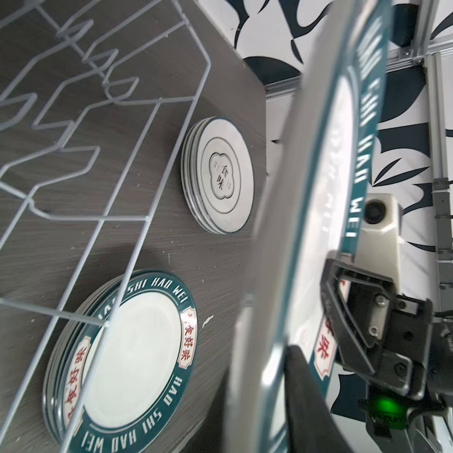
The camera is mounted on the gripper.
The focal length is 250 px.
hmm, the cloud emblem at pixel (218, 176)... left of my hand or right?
Left for the cloud emblem at pixel (218, 176).

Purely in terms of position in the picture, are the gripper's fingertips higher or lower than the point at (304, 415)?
The gripper's fingertips are higher in the picture.

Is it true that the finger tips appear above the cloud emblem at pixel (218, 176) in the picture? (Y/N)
N.

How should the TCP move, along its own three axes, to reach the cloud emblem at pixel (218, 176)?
Move 84 mm left, 62 mm down and 401 mm forward.

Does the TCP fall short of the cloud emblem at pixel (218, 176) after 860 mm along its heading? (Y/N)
N

